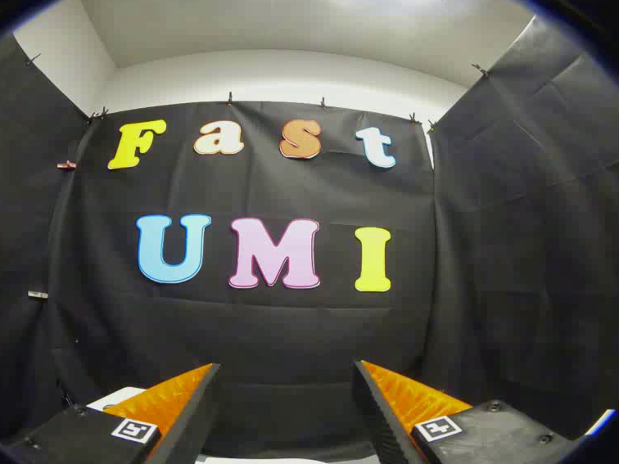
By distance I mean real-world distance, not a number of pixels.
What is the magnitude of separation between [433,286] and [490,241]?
37.9 centimetres

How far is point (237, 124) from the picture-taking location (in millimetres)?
1357

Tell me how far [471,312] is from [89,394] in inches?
69.01

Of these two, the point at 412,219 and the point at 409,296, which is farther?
the point at 412,219

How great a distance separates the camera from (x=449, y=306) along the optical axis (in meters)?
1.006

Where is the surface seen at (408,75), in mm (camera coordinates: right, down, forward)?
(986, -1781, 2081)

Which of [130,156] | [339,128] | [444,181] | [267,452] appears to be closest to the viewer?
[267,452]

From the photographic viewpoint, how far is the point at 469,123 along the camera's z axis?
1.092 m

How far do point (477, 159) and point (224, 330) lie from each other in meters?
1.370

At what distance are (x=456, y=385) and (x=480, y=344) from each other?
0.719ft

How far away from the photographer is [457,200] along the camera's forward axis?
45.83 inches

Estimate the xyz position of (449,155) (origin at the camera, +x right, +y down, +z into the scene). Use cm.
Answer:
(77.6, -50.1, 128.8)

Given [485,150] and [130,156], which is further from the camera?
[130,156]

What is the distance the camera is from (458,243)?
3.602 ft

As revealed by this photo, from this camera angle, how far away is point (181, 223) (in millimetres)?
1036

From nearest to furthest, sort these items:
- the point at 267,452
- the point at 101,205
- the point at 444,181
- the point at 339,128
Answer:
1. the point at 267,452
2. the point at 101,205
3. the point at 444,181
4. the point at 339,128

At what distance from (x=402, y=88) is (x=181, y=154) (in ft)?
6.292

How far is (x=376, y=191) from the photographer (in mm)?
1323

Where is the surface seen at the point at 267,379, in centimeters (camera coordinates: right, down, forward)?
(-15.2, 63.2, 85.7)

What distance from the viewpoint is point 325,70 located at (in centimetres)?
183.6

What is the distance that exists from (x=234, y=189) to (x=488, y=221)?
1109 mm

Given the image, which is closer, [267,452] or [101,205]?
[267,452]

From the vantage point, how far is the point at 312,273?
3.443 feet
